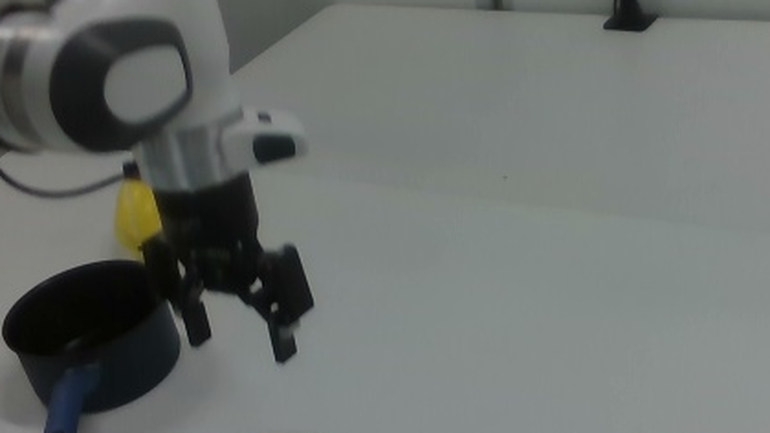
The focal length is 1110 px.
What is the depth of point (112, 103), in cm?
71.7
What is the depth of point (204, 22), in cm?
79.3
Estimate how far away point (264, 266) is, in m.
0.88
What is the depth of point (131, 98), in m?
0.73
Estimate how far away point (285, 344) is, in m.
0.91
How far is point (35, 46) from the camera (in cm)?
71.1
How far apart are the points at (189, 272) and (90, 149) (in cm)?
18.9
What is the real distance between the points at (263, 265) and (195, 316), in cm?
11.1
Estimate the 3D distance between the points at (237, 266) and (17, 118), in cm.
21.6
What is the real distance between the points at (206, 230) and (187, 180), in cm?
4.5
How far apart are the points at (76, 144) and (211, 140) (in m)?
0.12
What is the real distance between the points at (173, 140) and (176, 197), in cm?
5.6
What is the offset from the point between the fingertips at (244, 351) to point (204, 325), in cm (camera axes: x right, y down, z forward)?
-3.8, -2.1, 1.7
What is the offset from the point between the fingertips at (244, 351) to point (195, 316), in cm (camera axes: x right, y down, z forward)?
-4.3, -2.9, 0.5
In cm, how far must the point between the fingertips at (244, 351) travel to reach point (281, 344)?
5.3
